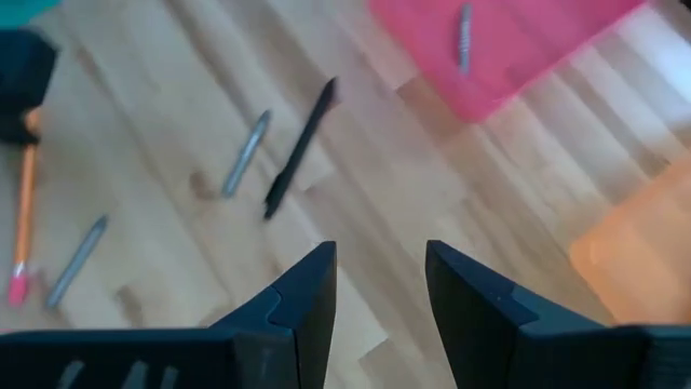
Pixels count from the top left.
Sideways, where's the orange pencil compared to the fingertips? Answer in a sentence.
I'd say 31.2 centimetres to the left.
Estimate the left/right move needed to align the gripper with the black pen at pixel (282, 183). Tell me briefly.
Probably 7.4 centimetres to the left.
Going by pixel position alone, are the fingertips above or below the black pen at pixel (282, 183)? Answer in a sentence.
In the camera image, the fingertips are below the black pen at pixel (282, 183).
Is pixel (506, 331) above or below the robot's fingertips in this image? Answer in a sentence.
In the image, pixel (506, 331) is below the robot's fingertips.
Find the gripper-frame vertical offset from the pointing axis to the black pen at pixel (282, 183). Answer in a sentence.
For the arm to point straight at the black pen at pixel (282, 183), its up/down shift in the end effector's frame is 4.4 centimetres down.
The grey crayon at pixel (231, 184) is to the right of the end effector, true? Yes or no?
no
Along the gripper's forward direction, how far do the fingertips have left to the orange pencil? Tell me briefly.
19.6 centimetres or so.
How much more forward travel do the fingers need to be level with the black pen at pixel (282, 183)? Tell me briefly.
Around 20.1 centimetres forward.
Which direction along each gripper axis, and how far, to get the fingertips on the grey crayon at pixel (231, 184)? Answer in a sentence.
Go 12.1 centimetres to the left, 4.6 centimetres down and 20.4 centimetres forward.
